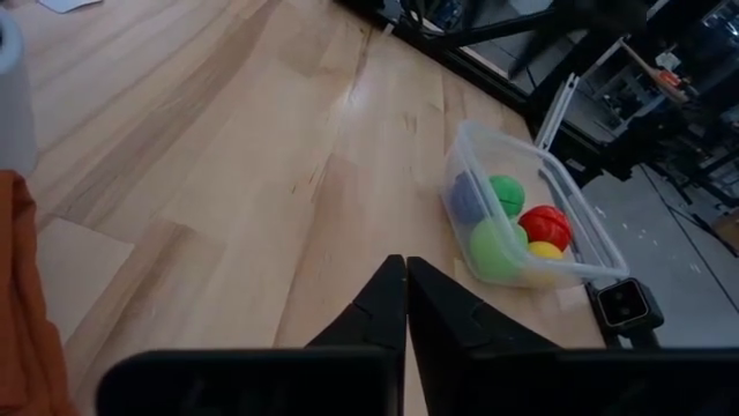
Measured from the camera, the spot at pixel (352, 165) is 14.2 inches away.
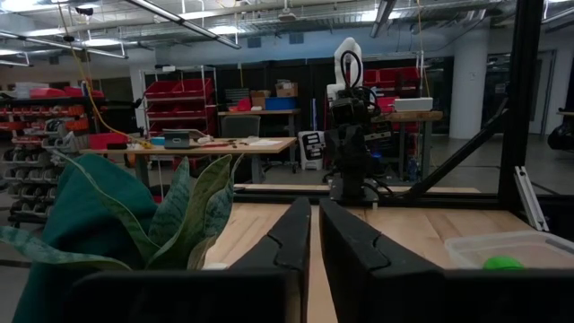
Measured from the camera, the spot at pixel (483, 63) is 186.4 inches away.
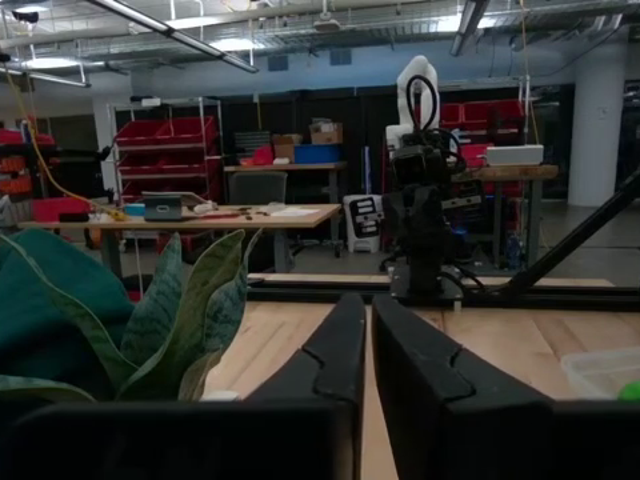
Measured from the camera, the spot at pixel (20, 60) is 191.7 inches away.
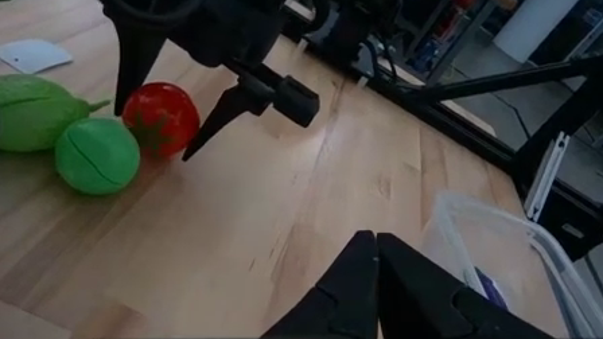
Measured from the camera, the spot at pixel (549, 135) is 26.9 inches away.
